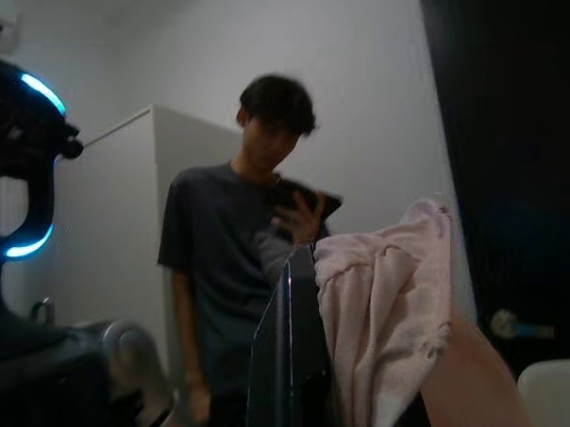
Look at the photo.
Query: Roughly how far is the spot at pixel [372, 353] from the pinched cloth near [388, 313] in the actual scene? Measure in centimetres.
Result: 0.9 centimetres or so.
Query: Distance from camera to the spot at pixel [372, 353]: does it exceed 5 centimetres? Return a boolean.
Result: true
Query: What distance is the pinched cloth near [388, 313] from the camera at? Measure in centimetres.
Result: I'd say 7.5 centimetres.
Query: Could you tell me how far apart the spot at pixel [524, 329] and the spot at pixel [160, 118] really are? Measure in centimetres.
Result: I get 125.2 centimetres.
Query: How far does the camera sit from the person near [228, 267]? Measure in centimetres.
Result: Approximately 92.7 centimetres.
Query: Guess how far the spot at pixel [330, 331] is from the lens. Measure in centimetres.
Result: It's 7.3 centimetres away.
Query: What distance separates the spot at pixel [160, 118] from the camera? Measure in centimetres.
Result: It's 126.3 centimetres away.
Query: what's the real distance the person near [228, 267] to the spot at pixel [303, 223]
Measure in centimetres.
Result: I'd say 21.6 centimetres.
